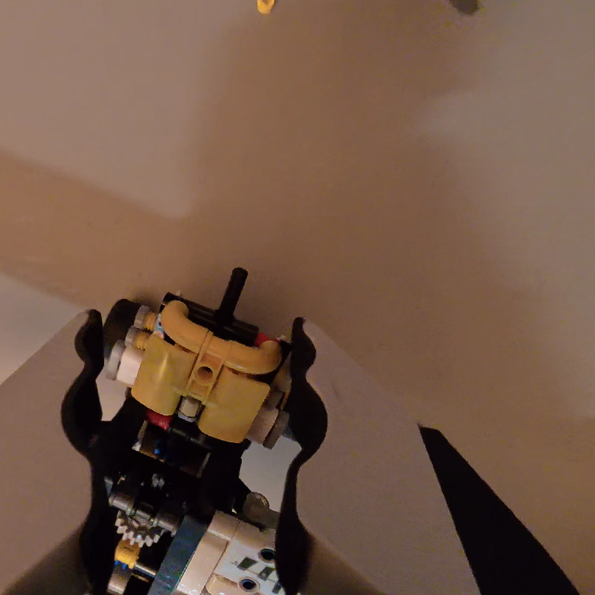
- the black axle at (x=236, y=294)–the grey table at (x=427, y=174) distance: 5.0 in
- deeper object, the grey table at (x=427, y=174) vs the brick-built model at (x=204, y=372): the grey table
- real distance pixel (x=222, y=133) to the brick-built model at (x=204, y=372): 5.4 in
